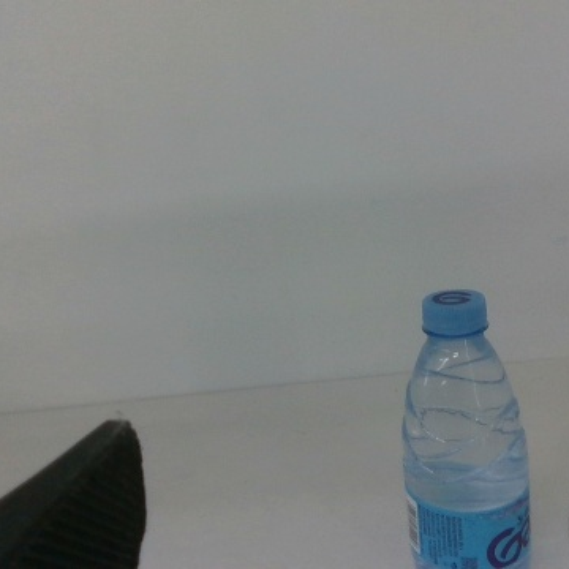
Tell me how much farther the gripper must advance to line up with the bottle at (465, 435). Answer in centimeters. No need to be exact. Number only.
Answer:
21
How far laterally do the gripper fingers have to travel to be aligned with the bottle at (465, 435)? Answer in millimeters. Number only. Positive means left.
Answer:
-65
